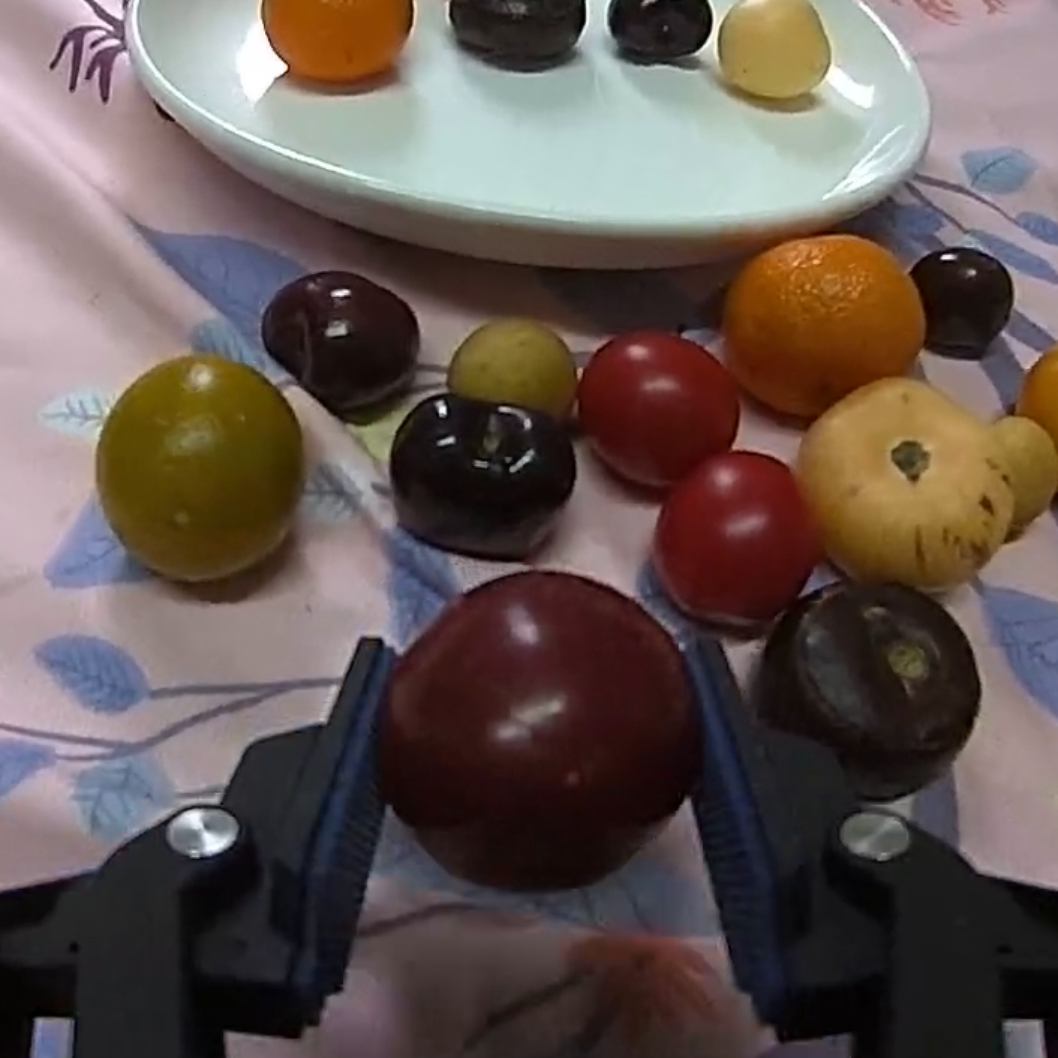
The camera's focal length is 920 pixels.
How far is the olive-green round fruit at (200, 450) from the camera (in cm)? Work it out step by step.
Real size: about 3.9 cm
Edge pixels: (200, 355), (200, 582)
Size in pixels = 582 - 355 = 227 px
Distance from the camera = focal length * real size / size in pixels = 920 * 3.9 / 227 = 15.8 cm
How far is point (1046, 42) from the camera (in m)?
0.39
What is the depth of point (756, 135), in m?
0.28
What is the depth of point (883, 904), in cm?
7.0
